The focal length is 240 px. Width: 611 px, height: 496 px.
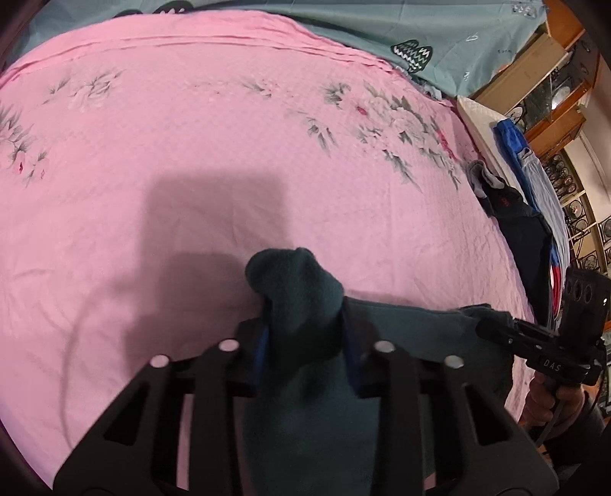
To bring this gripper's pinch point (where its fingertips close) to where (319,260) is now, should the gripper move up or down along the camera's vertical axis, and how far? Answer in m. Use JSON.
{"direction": "up", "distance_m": 0.023}

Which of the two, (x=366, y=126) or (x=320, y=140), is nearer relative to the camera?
(x=320, y=140)

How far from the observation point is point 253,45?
8.96 inches

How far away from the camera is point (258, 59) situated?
8.78 inches

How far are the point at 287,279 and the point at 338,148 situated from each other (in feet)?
0.517

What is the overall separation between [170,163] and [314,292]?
13.2cm

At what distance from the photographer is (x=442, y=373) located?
63 millimetres

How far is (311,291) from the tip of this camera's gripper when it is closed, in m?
0.022

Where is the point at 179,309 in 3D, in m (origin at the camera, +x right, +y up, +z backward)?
(-0.070, -0.036, -0.115)

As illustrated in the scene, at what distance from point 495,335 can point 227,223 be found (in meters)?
0.240

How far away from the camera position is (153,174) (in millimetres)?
135

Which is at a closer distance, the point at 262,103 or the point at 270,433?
the point at 270,433

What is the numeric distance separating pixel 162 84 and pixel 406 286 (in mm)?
296

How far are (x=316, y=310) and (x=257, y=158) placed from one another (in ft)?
0.410

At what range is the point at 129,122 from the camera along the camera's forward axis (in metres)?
0.135

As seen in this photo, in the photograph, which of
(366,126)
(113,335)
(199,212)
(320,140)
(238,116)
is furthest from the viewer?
(366,126)

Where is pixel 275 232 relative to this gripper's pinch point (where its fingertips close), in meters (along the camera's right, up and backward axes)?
(-0.020, 0.042, -0.028)

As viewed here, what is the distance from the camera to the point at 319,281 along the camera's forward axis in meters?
0.115

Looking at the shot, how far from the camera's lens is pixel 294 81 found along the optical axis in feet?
0.766

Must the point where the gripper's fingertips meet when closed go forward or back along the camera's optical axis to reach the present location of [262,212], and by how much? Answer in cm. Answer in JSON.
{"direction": "forward", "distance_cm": 3.0}

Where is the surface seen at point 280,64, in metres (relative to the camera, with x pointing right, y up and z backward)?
(-0.032, 0.226, -0.235)

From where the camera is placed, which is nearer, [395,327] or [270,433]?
[270,433]

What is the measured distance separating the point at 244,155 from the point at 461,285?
26.2 centimetres

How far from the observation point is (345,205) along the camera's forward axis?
194 mm

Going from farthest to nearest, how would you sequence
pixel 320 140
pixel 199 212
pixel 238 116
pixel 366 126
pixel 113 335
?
pixel 366 126 → pixel 320 140 → pixel 238 116 → pixel 199 212 → pixel 113 335

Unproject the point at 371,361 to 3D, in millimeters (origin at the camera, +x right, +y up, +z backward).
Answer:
(23, -41, -74)

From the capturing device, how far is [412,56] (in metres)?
0.399
